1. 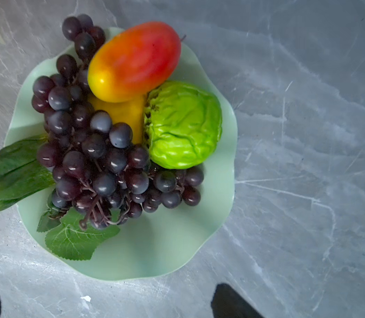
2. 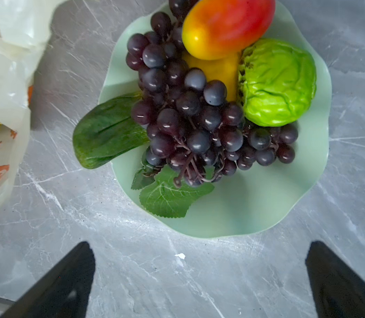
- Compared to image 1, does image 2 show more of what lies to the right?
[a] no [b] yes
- [a]
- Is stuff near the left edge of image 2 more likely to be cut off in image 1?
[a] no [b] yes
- [b]
